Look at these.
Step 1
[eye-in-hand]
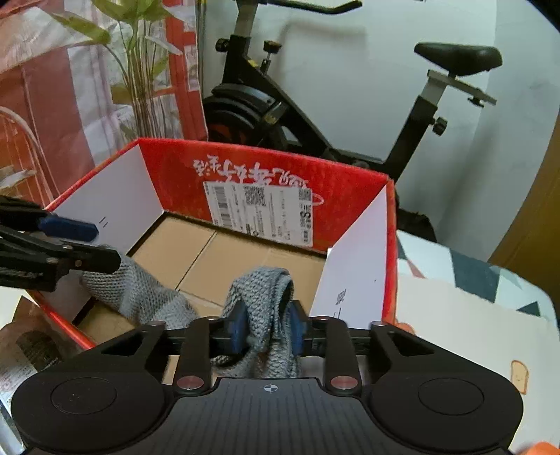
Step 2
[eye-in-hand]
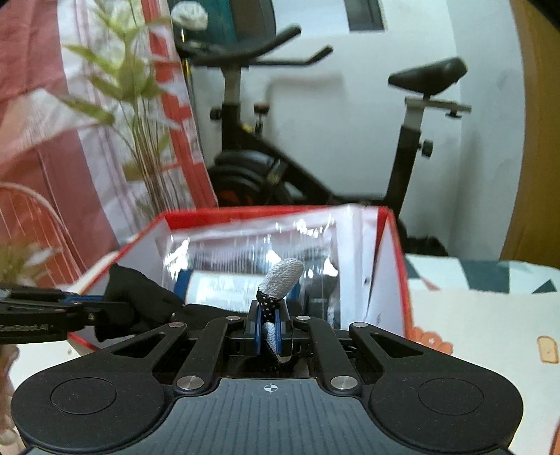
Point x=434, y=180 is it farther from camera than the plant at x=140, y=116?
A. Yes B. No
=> A.
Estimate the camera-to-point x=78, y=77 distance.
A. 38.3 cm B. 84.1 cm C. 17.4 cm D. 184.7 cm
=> A.
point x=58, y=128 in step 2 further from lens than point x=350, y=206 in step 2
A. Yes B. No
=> A.
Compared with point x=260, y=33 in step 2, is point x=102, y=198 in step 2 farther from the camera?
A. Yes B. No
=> B.
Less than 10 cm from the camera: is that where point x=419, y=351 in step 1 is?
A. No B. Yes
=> B.
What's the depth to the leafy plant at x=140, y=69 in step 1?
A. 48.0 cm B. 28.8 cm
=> A.
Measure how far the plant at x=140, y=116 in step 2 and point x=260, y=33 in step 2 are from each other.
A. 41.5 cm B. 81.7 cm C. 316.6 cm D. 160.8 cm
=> B.
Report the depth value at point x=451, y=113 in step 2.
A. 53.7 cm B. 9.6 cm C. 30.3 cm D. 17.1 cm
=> A.
